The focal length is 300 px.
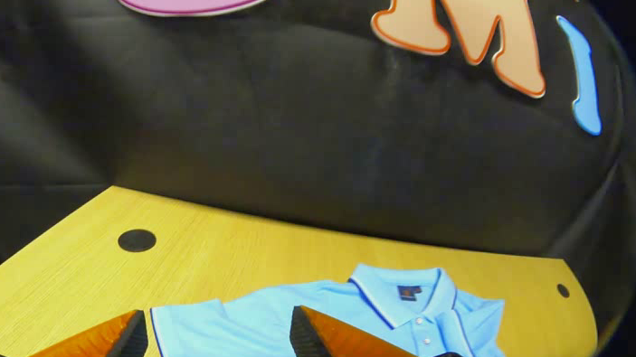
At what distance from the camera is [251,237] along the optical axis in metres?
0.386

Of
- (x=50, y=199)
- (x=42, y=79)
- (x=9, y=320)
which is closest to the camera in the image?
(x=9, y=320)

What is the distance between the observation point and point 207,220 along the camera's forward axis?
0.393 metres

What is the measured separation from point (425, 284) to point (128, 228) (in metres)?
0.428

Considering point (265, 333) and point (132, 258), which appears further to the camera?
point (132, 258)

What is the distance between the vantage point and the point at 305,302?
296 millimetres

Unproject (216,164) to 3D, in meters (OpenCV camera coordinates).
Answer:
(-0.140, -0.024, 0.384)

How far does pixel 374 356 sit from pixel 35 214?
1.995 feet

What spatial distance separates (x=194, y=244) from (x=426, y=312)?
12.43 inches

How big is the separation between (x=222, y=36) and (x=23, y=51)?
13.31 inches

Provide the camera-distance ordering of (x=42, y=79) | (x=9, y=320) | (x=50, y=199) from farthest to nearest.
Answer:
1. (x=50, y=199)
2. (x=42, y=79)
3. (x=9, y=320)

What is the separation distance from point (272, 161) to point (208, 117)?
0.108 m

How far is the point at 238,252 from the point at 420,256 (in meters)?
0.289

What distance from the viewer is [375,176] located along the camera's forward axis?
1.332ft

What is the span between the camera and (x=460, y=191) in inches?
16.56

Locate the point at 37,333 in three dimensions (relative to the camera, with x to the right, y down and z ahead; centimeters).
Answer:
(-23.4, 16.5, 12.7)

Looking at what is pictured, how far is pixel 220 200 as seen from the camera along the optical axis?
1.372 feet

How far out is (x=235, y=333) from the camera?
0.227m

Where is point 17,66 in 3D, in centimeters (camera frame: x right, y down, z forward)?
(-44.9, -22.8, 23.6)

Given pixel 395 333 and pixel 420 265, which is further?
pixel 420 265

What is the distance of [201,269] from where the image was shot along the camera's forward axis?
296 mm

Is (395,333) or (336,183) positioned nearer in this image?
(395,333)

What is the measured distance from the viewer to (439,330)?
28.1cm
